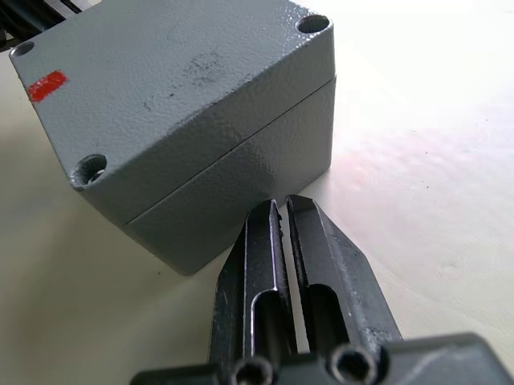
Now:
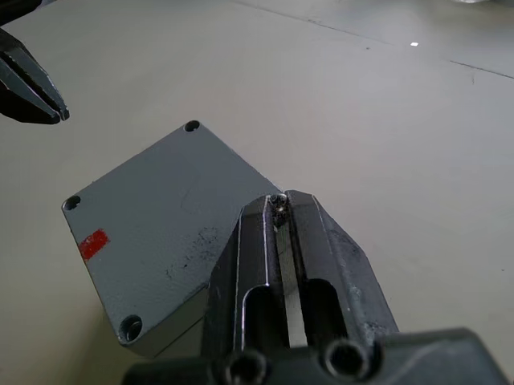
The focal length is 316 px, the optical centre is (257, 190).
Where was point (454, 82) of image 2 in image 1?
out of view
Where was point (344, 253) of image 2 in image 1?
on the gripper
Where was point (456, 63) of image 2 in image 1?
out of view
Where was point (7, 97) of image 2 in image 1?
out of view
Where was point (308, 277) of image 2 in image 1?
on the gripper
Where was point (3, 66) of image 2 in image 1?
out of view
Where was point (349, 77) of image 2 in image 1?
out of view
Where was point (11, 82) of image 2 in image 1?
out of view
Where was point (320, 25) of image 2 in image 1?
out of view
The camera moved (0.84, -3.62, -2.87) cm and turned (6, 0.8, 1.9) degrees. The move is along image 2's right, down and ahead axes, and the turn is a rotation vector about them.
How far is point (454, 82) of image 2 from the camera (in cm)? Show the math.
In image 1: out of view, so can't triangulate
Estimated depth ≈ 20.9 cm
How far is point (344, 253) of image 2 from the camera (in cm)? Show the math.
In image 1: it moves with the camera, so can't triangulate
Estimated depth ≈ 6.8 cm
